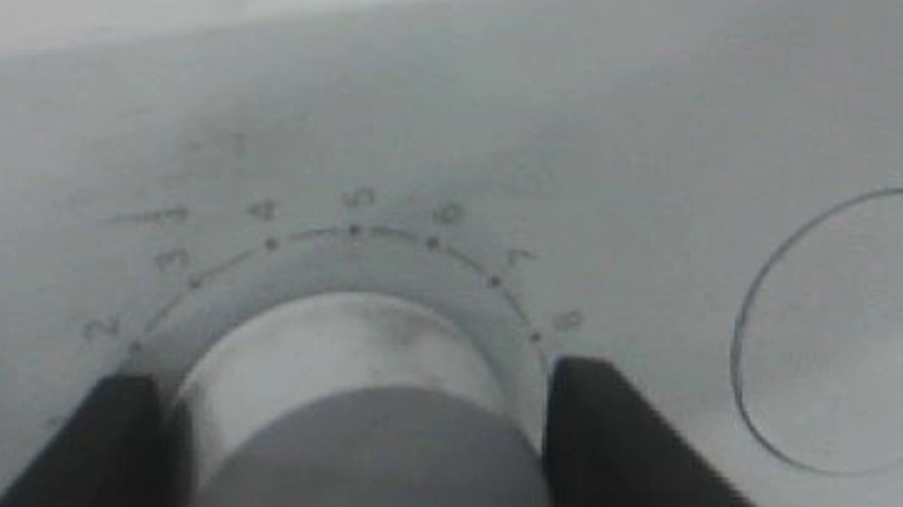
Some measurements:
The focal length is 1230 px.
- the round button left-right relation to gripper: right
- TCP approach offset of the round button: 2 cm
